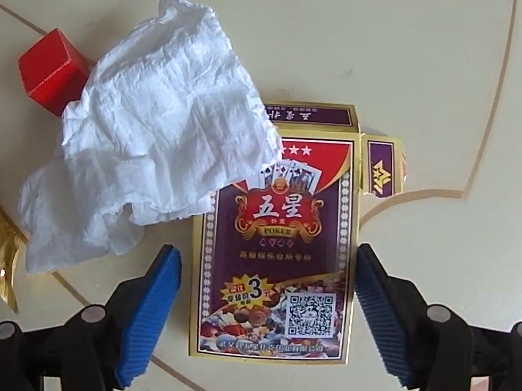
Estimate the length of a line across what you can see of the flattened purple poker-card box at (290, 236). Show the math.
True span ≈ 5.2 cm
Opposite edges: (210, 210), (354, 257)
Span in pixels = √((354 − 210)² + (257 − 210)²) = 151 px
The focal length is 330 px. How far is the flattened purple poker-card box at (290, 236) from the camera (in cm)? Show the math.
Distance from the camera = focal length × true span ÷ span in pixels = 330 × 5.2 ÷ 151 = 11.4 cm
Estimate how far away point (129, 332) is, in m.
0.069
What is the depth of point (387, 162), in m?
0.118
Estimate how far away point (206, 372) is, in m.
0.122
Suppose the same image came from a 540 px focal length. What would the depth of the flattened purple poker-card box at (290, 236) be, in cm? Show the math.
Distance from the camera = focal length × true span ÷ span in pixels = 540 × 5.2 ÷ 151 = 18.6 cm
